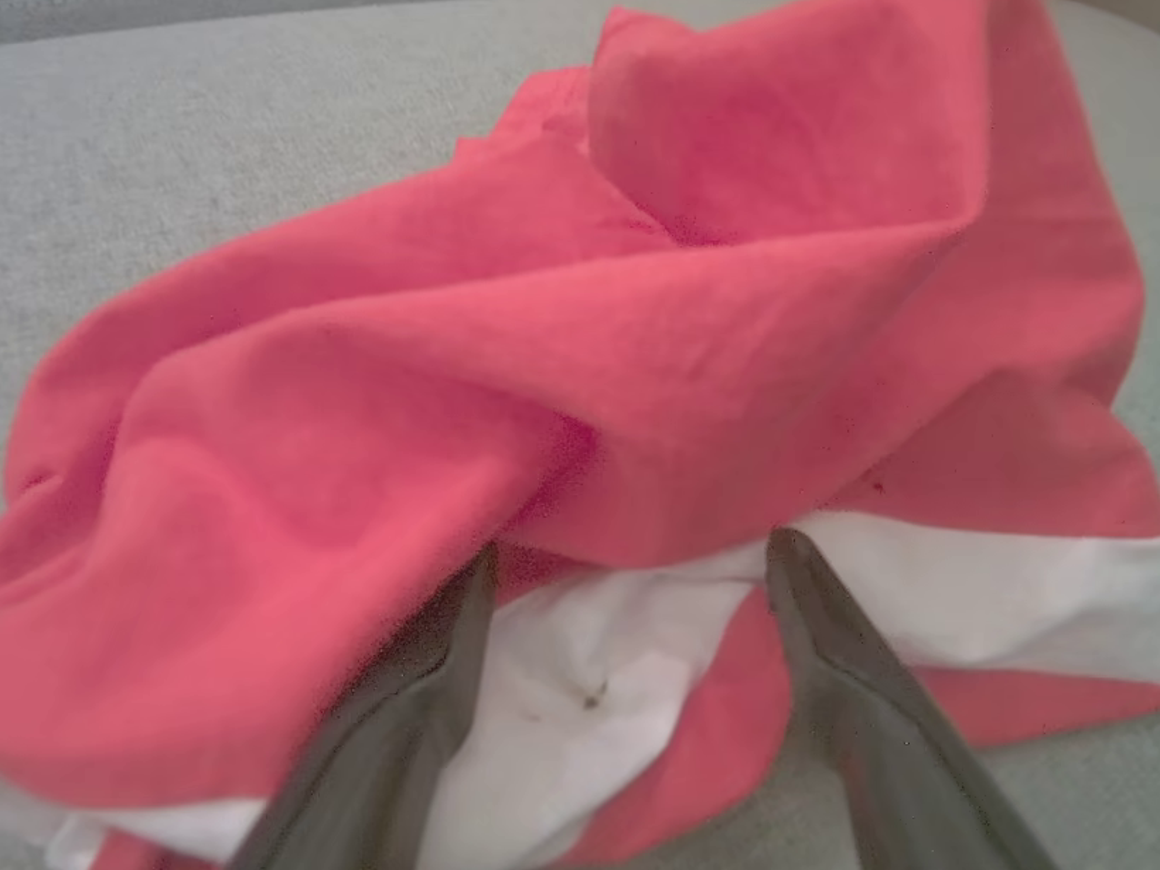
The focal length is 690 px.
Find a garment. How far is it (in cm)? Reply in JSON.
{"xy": [572, 364], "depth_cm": 7.7}
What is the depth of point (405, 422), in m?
0.09
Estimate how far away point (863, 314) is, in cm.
7.8
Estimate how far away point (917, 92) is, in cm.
8.2
